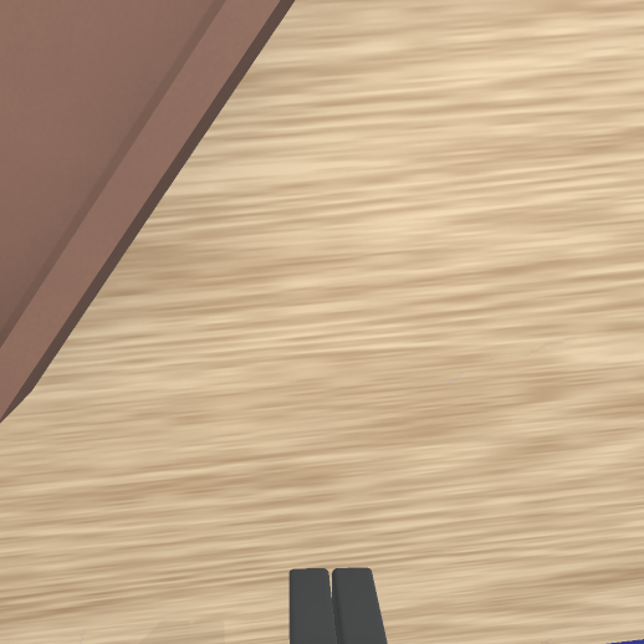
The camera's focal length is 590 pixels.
### If the hand keeps moving straight where it points, how far until the fingertips are level with the surface at [131, 433]? A rough figure will do.
1 inch

### Before grasping the surface at [131, 433], should you move the gripper right? Return a boolean.
false

### To grab the surface at [410, 598], do I steer left or right?
right

### Suppose you drive the end effector forward by 3 inches. Would you still come up short of the surface at [410, 598]? Return a boolean.
false

